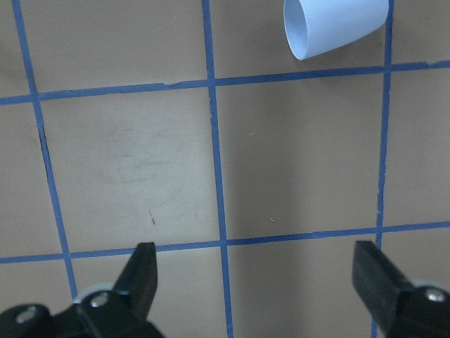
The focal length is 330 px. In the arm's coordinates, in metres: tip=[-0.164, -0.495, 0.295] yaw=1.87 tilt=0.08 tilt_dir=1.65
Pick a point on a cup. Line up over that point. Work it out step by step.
Cup: pixel (319, 26)
Where the gripper would land: (225, 146)
Offset right in the image ≈ 0.101 m
Offset up in the image ≈ 0.142 m
Image right, in the arm's axes = (cos(yaw), sin(yaw)) = (cos(1.87), sin(1.87)) = (-0.295, 0.956)
Image up, in the arm's axes = (-sin(yaw), cos(yaw)) = (-0.956, -0.295)
Move = offset right × image right + offset up × image up = 0.101 × (-0.295, 0.956) + 0.142 × (-0.956, -0.295) = (-0.166, 0.055) m
Goal = tip + move = (-0.164, -0.495) + (-0.166, 0.055) = (-0.330, -0.440) m
Distance to move = √((-0.166)² + 0.055²) = 0.175 m
Lined up before moving (within 0.02 m)? 0.175 ≥ 0.02, so no
